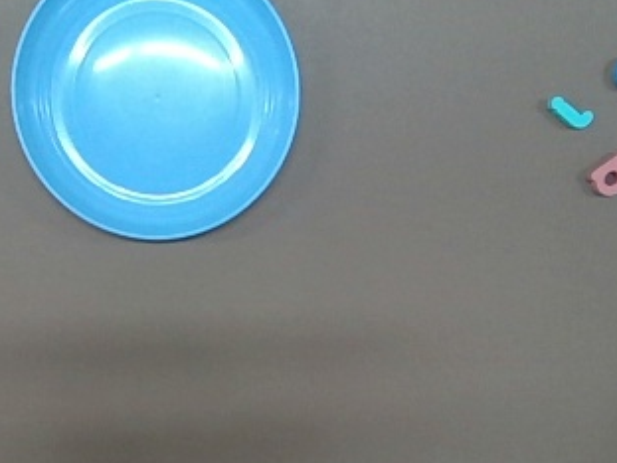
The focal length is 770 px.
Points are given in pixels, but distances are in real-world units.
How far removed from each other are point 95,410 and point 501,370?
1.037 feet

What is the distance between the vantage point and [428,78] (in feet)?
1.90

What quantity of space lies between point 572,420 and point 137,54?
43.7 cm

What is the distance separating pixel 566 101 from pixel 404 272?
168mm

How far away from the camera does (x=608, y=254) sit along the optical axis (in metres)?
0.62

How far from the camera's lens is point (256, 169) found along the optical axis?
1.817 feet

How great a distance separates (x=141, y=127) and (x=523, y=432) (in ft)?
1.24

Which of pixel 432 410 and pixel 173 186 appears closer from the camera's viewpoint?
pixel 173 186

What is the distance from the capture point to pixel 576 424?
629mm

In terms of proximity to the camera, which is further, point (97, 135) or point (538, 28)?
point (538, 28)

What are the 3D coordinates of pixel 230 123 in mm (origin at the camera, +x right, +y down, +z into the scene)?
(-57, -77, 557)

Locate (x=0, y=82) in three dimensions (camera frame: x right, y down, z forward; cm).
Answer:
(-21.9, -10.7, 53.2)

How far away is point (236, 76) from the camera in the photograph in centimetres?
55.4

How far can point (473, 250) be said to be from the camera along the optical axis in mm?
600

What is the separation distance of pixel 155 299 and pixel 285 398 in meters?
0.13

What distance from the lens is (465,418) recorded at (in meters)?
0.61

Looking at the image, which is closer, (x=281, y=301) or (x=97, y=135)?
(x=97, y=135)

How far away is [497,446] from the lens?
0.62 meters

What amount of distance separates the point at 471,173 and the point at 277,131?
0.490 ft

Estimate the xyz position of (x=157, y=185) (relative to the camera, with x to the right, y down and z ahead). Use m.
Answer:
(-0.110, -0.034, 0.553)

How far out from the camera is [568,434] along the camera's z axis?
63.0cm
